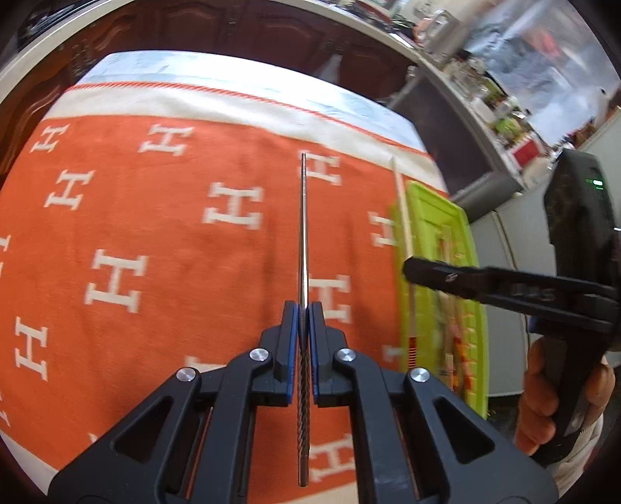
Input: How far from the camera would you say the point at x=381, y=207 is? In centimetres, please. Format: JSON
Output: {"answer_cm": 28.3}
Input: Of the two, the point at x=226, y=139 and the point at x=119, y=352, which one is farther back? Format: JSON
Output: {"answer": "point at x=226, y=139"}
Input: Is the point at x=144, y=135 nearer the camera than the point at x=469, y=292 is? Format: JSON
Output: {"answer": false}
